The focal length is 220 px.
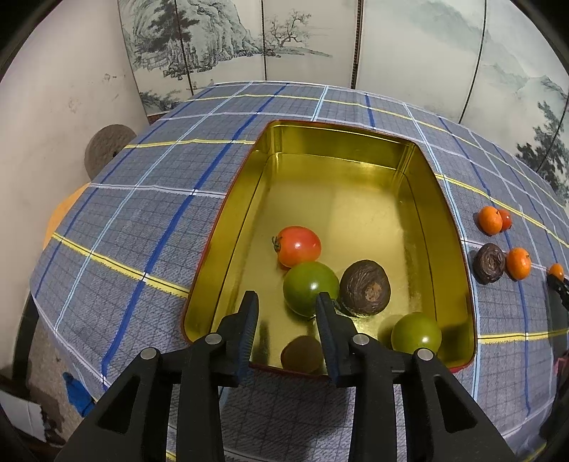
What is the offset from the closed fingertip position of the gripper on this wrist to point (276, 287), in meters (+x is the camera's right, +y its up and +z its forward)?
(-0.006, -0.001, 0.031)

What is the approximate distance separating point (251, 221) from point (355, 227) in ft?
0.314

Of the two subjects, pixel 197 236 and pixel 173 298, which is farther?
pixel 197 236

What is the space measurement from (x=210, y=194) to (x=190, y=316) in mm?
150

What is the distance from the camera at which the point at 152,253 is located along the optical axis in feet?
0.595

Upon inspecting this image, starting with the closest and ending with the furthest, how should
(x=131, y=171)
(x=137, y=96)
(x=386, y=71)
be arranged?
1. (x=131, y=171)
2. (x=386, y=71)
3. (x=137, y=96)

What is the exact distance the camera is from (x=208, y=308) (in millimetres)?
132

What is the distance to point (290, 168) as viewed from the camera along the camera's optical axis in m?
0.240

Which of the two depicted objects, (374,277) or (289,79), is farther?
(289,79)

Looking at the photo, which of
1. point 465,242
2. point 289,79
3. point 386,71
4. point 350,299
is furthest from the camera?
point 289,79

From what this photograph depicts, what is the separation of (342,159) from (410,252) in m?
0.139

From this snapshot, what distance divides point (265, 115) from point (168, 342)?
362mm

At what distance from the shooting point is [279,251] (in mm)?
156

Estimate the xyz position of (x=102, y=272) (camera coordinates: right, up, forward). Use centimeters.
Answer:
(-19.1, -3.3, 16.8)

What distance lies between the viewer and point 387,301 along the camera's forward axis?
0.137 m

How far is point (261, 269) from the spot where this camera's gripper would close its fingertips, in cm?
4.5

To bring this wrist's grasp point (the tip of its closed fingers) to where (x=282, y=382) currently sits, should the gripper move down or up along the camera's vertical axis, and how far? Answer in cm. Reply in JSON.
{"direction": "down", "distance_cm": 5.9}

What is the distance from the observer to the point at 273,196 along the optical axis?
0.703 feet

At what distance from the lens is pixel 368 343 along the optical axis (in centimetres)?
7.0

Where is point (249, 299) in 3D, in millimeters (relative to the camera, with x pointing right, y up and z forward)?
(-17, -28, 101)

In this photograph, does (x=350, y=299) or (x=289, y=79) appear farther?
(x=289, y=79)

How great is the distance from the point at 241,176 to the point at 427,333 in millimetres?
175

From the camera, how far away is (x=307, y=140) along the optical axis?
0.235 m

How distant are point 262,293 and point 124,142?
1.594 m

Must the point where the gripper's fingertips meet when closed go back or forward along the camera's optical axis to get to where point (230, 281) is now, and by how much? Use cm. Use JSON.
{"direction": "forward", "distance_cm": 3.2}

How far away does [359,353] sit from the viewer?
6.7 centimetres

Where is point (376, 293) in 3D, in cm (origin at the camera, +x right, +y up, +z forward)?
(6.1, -3.5, 13.4)
